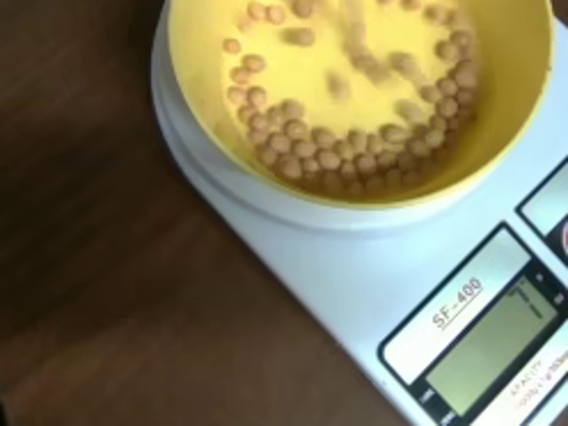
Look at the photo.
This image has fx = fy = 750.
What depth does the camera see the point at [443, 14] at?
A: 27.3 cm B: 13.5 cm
A
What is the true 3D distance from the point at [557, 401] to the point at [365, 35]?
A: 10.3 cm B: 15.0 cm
B
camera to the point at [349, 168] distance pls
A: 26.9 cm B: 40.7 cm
A
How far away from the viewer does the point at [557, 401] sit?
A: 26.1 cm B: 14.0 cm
A
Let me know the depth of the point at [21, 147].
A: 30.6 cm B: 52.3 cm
A
